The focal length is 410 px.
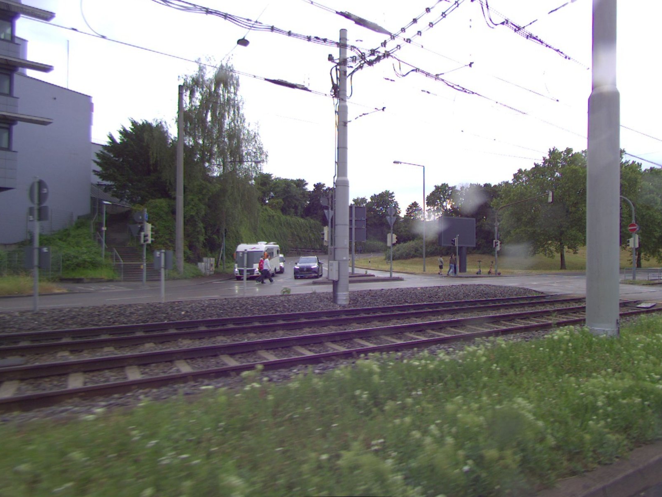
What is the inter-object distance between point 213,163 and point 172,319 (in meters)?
28.3

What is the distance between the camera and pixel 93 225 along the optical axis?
38.1 m

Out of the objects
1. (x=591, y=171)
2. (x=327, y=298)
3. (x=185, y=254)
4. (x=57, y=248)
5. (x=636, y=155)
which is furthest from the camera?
(x=636, y=155)

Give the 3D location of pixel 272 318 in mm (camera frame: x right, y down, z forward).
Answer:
(-1302, 1499, 9174)

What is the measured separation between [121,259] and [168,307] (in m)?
20.9

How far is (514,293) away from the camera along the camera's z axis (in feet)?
52.7

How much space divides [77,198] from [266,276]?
27.3 meters

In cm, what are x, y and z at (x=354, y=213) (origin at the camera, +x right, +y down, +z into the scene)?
(195, -274, 3365)

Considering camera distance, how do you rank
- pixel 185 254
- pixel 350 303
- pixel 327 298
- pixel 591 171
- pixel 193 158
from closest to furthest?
1. pixel 591 171
2. pixel 350 303
3. pixel 327 298
4. pixel 185 254
5. pixel 193 158

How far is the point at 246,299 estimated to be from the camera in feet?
38.5

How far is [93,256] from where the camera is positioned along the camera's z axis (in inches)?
1087

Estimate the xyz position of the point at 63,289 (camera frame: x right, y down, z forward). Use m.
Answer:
(-12.25, 1.80, 19.40)

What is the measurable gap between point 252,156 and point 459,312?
104 feet

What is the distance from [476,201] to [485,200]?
374cm

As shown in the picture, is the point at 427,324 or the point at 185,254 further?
the point at 185,254

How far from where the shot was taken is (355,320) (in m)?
9.53

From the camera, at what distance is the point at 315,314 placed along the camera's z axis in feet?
36.4

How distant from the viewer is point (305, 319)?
31.3 feet

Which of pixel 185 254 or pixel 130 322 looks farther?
pixel 185 254

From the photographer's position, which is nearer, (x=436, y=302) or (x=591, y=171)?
(x=591, y=171)

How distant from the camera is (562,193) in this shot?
51.4 meters

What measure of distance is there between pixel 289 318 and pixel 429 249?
224 feet

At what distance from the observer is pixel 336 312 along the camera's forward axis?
37.5 ft
